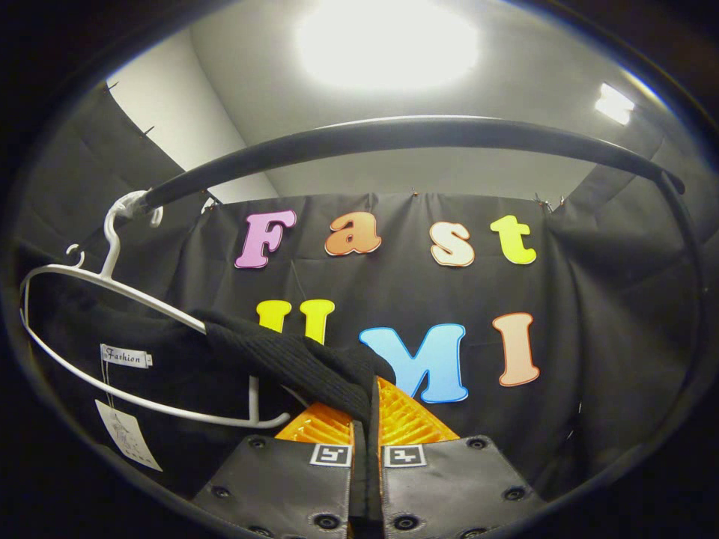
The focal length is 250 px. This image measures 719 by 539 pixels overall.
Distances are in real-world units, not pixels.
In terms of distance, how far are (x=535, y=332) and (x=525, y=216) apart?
62.7cm

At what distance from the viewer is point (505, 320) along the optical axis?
0.663m

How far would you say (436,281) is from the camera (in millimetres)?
800

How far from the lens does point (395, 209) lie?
3.388ft

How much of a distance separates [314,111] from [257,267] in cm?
171.7

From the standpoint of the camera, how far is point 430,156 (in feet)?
6.835

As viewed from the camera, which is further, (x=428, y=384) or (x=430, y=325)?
(x=430, y=325)

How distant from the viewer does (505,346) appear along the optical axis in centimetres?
61.7

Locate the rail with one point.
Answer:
[413,138]

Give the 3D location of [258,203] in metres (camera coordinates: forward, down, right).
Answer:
(1.144, -0.398, -0.534)

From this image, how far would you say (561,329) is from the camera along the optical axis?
1.931 ft

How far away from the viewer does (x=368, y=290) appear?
81.7 cm

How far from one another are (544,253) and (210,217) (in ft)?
5.346

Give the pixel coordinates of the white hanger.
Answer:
(108, 278)

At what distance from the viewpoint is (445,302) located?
748 millimetres

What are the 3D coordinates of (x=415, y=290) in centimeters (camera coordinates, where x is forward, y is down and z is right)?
(79.0, 8.2, 18.9)

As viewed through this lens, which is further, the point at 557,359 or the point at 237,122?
the point at 237,122

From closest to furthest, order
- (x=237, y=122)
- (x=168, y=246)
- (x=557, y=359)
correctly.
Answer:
(x=557, y=359)
(x=168, y=246)
(x=237, y=122)

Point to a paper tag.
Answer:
(128, 434)

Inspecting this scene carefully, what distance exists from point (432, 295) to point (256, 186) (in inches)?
95.56
